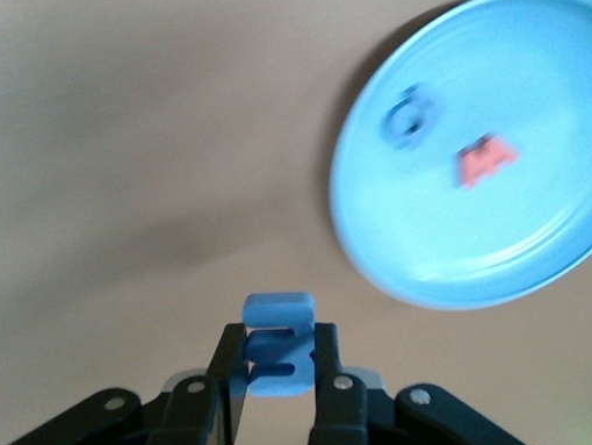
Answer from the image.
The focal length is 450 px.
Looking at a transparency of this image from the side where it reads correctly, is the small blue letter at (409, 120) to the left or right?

Right.

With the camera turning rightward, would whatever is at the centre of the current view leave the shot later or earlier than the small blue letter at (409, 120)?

Earlier.

